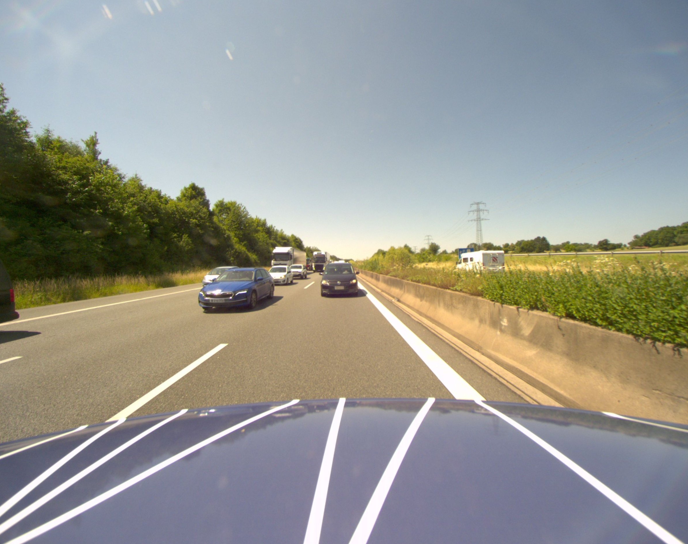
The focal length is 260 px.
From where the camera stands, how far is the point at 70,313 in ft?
32.8

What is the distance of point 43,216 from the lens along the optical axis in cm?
1661

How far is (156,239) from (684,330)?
112 feet

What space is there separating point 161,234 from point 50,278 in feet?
49.0

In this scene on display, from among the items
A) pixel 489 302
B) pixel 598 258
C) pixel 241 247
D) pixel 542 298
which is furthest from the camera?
pixel 241 247

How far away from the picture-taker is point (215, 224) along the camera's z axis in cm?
4302

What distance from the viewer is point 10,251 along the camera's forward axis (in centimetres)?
1393

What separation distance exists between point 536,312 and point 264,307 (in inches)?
361

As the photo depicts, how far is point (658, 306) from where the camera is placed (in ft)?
7.54

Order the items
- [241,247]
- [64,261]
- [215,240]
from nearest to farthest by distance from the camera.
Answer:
[64,261]
[215,240]
[241,247]

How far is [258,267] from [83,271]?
32716mm

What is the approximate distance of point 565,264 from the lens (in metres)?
28.8

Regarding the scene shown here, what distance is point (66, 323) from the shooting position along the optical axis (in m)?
8.15

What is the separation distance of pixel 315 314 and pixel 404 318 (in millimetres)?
2888

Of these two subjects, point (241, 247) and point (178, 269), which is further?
point (241, 247)

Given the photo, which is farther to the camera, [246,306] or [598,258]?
[598,258]

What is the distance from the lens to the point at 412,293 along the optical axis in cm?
913

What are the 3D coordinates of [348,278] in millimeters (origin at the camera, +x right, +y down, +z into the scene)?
(228, 281, 12695)

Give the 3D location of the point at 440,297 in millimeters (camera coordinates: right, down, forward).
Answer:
(2415, 639, 6624)

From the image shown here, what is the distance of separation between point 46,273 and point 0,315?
12.6m

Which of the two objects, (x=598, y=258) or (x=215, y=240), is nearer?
(x=598, y=258)

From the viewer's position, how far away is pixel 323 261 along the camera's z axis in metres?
49.0

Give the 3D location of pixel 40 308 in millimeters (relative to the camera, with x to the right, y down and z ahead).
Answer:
(-13067, 1572, 11291)
